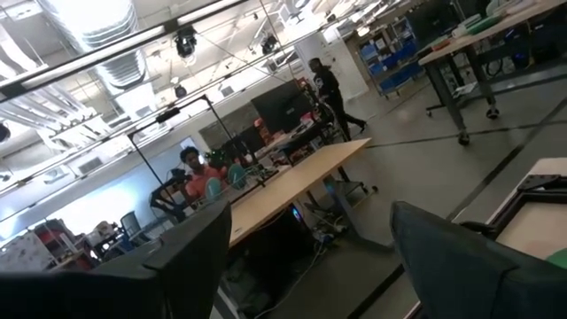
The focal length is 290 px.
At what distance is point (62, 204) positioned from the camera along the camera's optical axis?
419.7 cm

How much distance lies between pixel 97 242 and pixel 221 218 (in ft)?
17.19

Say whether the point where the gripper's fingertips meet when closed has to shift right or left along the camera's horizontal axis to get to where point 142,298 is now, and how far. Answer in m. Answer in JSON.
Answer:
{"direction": "left", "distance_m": 0.036}

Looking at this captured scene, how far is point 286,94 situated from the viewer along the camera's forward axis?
3039 millimetres

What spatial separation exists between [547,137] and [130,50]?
352.2 cm

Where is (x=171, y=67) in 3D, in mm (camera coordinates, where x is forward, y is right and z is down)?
(4469, -1795, -1479)

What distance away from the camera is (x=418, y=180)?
281.8cm

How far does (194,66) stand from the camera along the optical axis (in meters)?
4.57

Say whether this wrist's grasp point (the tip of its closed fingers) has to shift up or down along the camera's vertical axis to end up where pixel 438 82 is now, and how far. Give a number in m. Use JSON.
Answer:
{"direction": "up", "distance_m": 0.819}

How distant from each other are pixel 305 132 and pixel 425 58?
1.34 meters

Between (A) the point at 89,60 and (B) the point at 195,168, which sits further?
(B) the point at 195,168

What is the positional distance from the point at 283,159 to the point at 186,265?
2.98 metres

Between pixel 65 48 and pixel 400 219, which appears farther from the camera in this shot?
pixel 65 48

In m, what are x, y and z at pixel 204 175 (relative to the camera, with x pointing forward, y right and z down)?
(2.898, -0.827, 0.137)

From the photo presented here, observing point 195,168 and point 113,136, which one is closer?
point 195,168

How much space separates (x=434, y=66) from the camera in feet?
9.24

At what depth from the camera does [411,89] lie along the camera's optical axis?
5.68 meters

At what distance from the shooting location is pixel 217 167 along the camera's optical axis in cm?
293.8

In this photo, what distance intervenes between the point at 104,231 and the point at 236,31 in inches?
149.26

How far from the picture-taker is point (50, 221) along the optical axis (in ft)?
13.50

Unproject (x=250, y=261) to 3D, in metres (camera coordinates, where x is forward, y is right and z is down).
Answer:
(2.243, -0.281, 0.779)

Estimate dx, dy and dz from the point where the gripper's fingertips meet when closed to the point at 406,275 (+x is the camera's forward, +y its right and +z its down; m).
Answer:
(1.709, 0.756, 0.700)

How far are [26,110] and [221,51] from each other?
2.69 m

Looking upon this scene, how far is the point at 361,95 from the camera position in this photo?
216.85 inches

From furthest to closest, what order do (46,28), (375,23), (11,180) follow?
(375,23), (11,180), (46,28)

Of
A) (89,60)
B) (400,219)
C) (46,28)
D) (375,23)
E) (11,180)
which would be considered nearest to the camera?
(400,219)

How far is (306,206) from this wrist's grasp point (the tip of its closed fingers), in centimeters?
338.9
